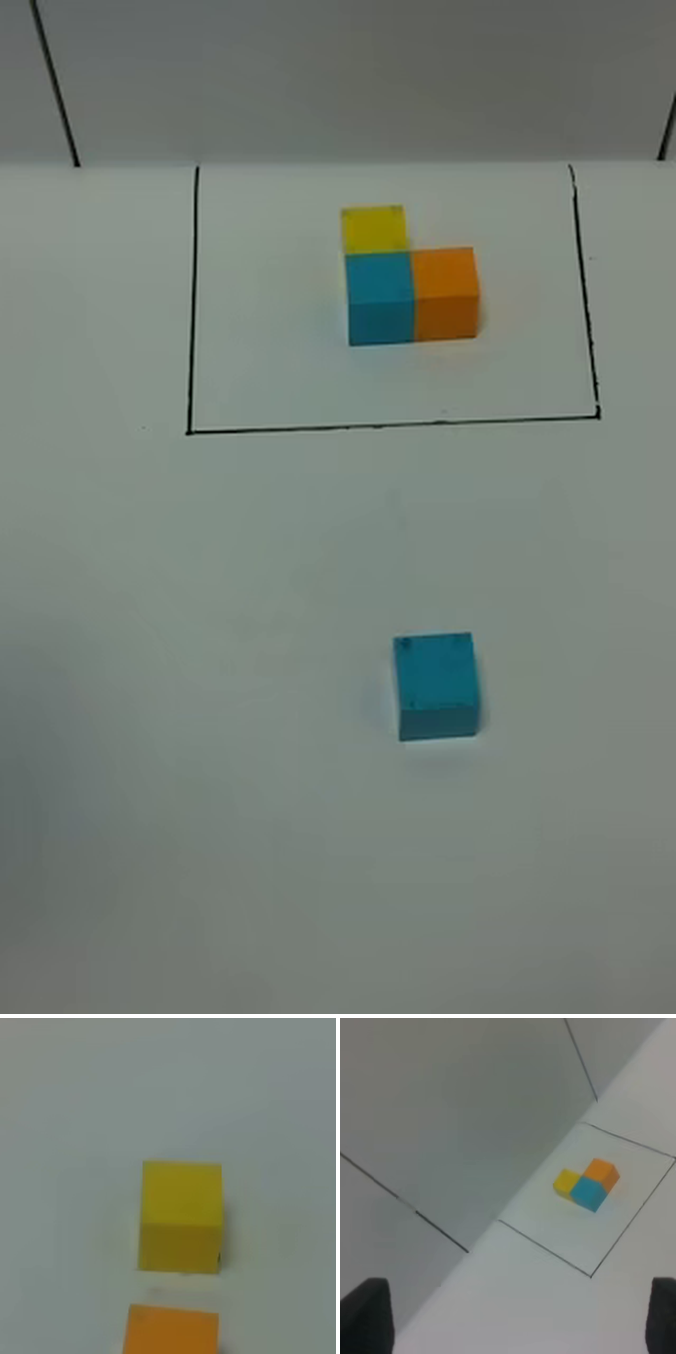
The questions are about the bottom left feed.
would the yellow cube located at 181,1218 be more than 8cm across no
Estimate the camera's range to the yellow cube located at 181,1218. 41.4cm
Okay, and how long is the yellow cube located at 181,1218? 5.6cm
